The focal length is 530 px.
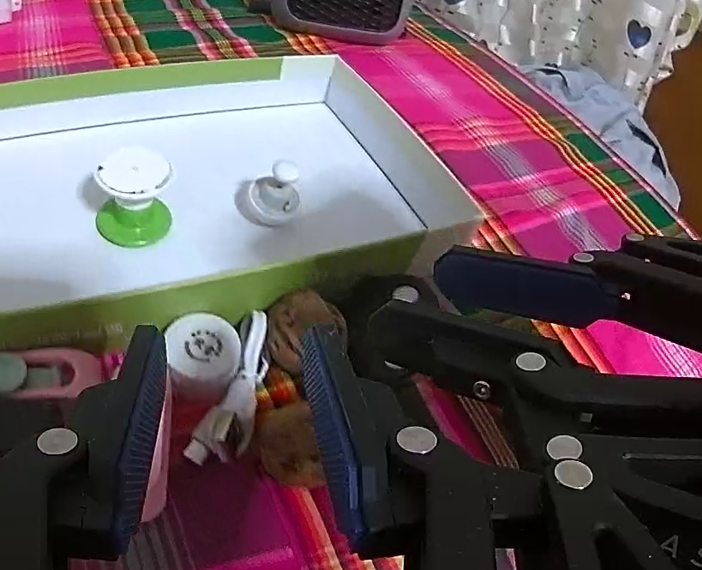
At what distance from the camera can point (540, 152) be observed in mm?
363

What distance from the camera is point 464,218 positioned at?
229mm

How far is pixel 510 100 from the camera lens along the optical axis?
41.3 cm

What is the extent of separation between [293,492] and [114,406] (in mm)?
97

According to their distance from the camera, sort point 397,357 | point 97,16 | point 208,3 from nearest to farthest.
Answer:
1. point 397,357
2. point 97,16
3. point 208,3

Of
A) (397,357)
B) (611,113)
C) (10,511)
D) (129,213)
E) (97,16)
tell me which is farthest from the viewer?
(611,113)

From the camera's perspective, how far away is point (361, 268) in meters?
0.210

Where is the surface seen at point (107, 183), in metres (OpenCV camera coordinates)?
(-0.096, -0.039, 0.190)

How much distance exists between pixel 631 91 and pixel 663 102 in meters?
0.107

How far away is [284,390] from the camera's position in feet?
0.625

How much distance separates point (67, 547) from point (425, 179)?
0.762 feet

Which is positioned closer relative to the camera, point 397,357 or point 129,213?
point 397,357

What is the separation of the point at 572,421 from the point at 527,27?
771mm

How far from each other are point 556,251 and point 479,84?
198 mm

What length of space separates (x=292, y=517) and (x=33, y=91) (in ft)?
0.763

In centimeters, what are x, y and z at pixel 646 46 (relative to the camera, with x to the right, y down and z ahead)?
(54.2, -37.6, 75.2)

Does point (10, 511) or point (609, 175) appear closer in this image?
point (10, 511)

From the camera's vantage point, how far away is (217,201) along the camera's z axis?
24.3 centimetres

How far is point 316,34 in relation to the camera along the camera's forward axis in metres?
0.397

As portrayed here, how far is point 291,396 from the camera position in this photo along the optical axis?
7.47 inches

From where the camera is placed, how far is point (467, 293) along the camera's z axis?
17.0cm

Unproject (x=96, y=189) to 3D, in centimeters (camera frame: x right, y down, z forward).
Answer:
(-12.0, -4.4, 22.7)

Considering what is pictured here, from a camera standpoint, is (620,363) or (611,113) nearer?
(620,363)
